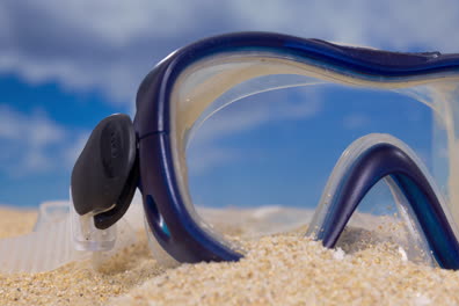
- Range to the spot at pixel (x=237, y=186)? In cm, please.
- roughly 24.0 cm
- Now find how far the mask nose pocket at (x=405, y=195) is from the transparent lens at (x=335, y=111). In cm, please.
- roughly 4.0 cm
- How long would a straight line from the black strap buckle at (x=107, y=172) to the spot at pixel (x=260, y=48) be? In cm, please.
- roughly 6.5 cm
